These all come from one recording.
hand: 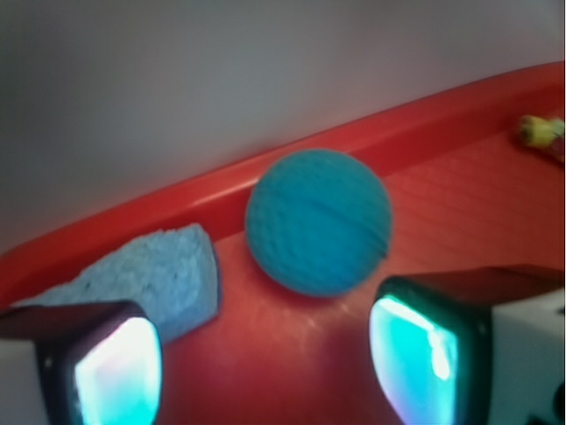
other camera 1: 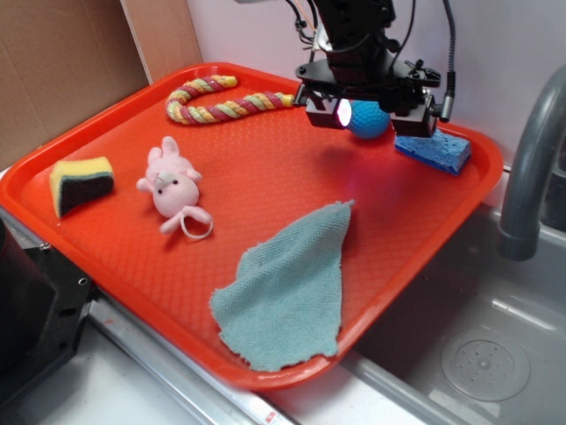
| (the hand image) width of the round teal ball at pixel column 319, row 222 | 38 mm |
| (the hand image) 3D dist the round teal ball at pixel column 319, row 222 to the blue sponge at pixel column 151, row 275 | 49 mm |
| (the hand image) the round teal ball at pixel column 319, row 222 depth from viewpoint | 70 mm |
